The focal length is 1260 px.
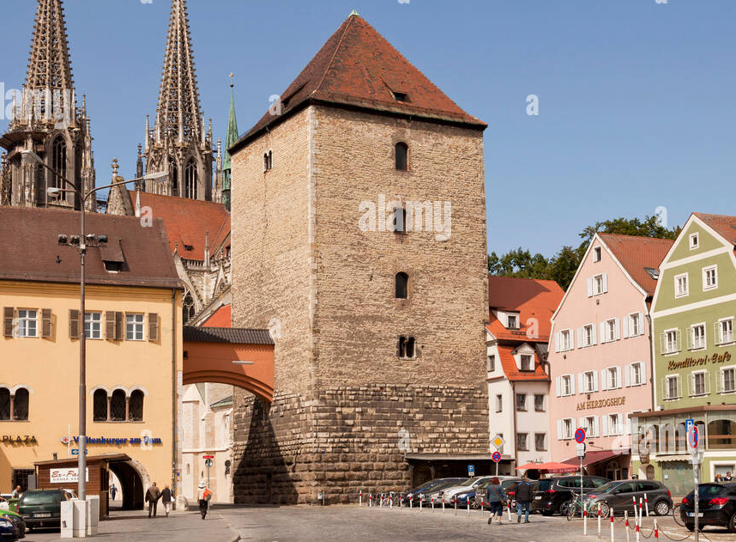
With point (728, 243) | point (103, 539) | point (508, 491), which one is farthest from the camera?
point (728, 243)

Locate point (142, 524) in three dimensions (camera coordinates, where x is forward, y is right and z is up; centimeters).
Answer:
(4050, -717, -806)

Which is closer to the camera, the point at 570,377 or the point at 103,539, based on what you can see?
the point at 103,539

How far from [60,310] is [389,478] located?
1722 cm

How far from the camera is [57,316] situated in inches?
2045

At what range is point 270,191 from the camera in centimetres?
6445

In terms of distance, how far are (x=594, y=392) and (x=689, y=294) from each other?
8.98 metres

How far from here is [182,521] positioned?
136ft

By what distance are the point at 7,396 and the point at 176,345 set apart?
7187 mm

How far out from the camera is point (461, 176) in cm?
6390

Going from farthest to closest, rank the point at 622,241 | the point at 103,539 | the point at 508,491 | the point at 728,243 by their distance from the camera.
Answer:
the point at 622,241, the point at 728,243, the point at 508,491, the point at 103,539

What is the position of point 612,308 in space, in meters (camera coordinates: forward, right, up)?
(62.57, 12.21, -1.88)

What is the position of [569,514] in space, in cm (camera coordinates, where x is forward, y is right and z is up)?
(4110, 657, -793)

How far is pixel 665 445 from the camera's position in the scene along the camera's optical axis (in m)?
56.0

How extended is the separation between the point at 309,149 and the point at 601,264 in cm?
1614

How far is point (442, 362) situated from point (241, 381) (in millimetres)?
9785

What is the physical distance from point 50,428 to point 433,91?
26.8 m

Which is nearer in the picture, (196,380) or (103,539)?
(103,539)

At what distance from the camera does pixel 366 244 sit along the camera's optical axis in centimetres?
6033

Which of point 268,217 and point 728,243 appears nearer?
point 728,243

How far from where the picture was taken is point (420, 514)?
43337 mm

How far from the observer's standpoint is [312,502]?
57211 mm

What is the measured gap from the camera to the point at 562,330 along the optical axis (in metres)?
66.8
